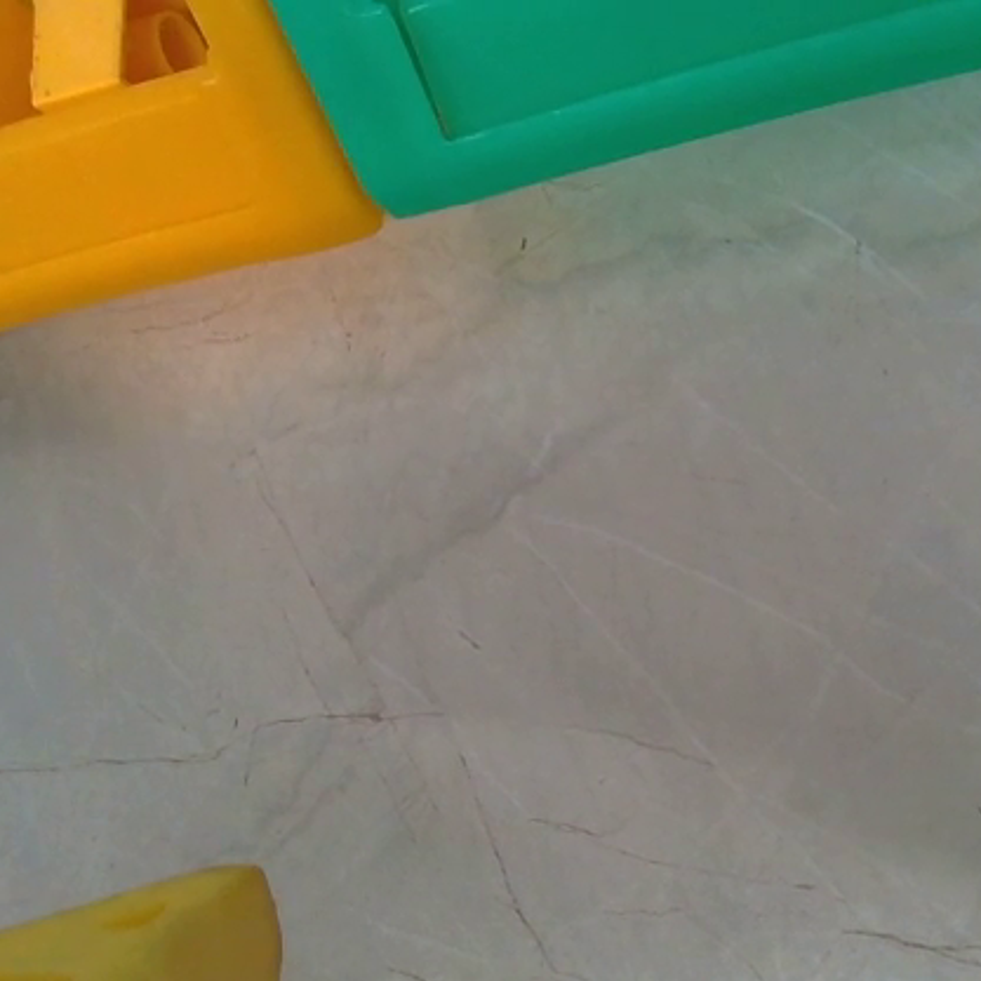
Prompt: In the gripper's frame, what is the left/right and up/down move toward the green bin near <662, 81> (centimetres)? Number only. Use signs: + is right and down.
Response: 0.3, -7.6

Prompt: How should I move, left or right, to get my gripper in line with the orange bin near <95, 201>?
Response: left

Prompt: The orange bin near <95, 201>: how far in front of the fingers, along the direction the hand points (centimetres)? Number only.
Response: 8.5

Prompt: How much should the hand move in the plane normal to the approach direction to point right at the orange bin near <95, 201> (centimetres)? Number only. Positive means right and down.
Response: -8.4, -6.0

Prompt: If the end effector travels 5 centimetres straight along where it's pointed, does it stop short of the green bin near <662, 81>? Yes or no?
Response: Yes.

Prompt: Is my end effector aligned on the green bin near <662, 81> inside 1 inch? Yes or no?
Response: No.

